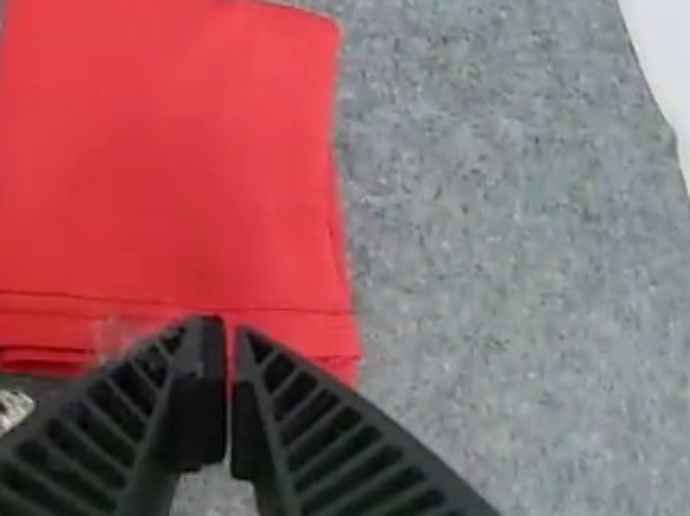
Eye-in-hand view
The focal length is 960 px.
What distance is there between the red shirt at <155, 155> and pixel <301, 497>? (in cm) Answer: approx. 26.7 cm
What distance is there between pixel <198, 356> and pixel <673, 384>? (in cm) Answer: approx. 41.1 cm
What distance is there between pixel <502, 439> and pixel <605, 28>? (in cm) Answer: approx. 25.7 cm
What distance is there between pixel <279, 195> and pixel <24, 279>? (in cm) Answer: approx. 10.6 cm
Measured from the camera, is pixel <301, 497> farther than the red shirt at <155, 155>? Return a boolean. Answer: false
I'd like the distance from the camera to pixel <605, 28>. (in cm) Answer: approx. 55.3 cm
